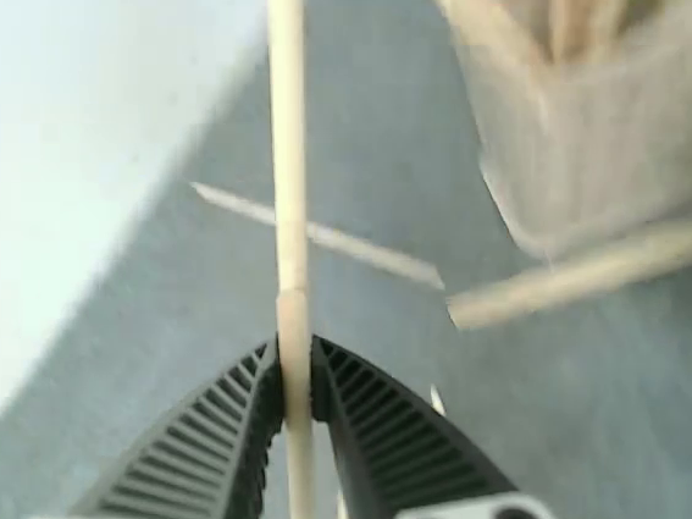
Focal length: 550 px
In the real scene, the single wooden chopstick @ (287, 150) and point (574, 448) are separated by 0.238 meters, point to point.
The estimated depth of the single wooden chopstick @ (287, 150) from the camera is 0.110 meters.
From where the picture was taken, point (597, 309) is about 0.291 meters away.
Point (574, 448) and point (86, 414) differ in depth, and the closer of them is point (574, 448).
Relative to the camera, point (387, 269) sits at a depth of 0.313 meters.
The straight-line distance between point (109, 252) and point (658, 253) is 0.312 meters.
